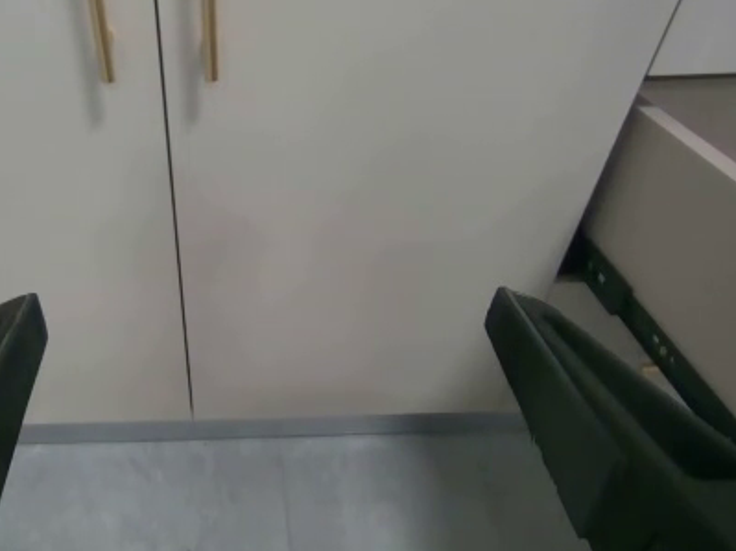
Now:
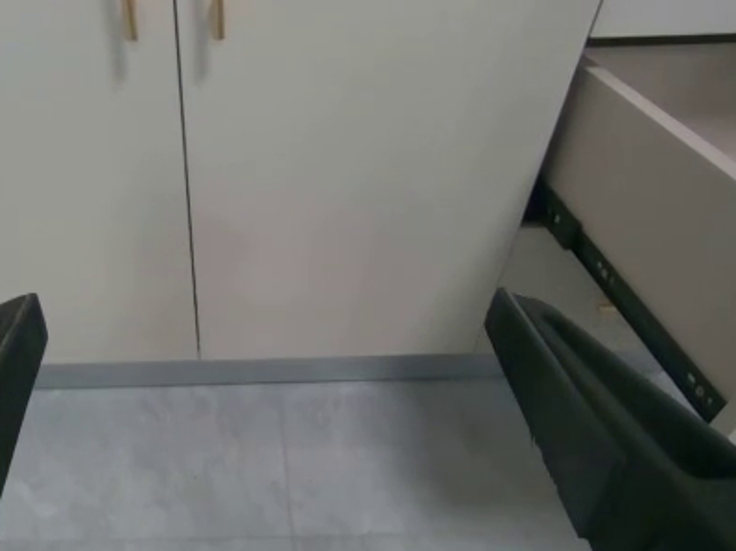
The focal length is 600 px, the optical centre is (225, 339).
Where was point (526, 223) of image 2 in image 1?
[565, 275]
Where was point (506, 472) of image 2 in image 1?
[533, 544]
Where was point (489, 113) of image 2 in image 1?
[527, 159]
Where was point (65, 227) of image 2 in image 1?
[39, 284]
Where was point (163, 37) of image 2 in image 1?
[146, 75]
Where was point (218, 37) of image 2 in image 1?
[211, 80]
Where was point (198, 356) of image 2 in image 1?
[191, 417]
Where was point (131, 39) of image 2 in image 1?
[108, 81]
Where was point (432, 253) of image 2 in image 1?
[455, 308]
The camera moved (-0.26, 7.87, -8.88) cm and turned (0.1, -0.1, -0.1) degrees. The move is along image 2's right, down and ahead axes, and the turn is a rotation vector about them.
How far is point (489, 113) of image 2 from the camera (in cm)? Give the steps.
In image 1: (527, 159)
Lens distortion: small
Without the rotation = (527, 159) rotated by (-0.1, 0.1, 0.1) degrees = (528, 161)
Shift in y = 161 - 113 = 48 px
Pixels from centre = 161 - 339 = -178 px
Depth = (focal length × move down - pixels from centre × move ahead) / shift = (600 × 7.87 - (-178) × (-8.88)) / 48 = (4722 - 1580.64) / 48 = 3141.36 / 48 = 65.4 cm
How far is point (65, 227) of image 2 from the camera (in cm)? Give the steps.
In image 1: (39, 284)
Lens distortion: small
Without the rotation = (39, 284) rotated by (-0.1, 0.1, 0.1) degrees = (40, 285)
Shift in y = 285 - 227 = 58 px
Pixels from centre = 285 - 339 = -54 px
Depth = (focal length × move down - pixels from centre × move ahead) / shift = (600 × 7.87 - (-54) × (-8.88)) / 58 = (4722 - 479.52) / 58 = 4242.48 / 58 = 73.1 cm
